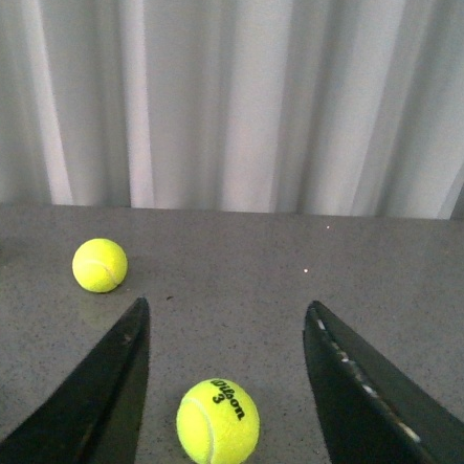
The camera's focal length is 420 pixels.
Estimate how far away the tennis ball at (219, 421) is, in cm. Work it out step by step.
True size ≈ 6.7 cm
Opposite edges: (176, 421), (259, 421)
Size in the image = 259 − 176 = 83 px
Distance = focal length × true size ÷ size in the image = 420 × 6.7 ÷ 83 = 33.9 cm
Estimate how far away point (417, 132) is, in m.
0.660
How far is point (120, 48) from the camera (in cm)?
59.8
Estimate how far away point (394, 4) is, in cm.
54.5
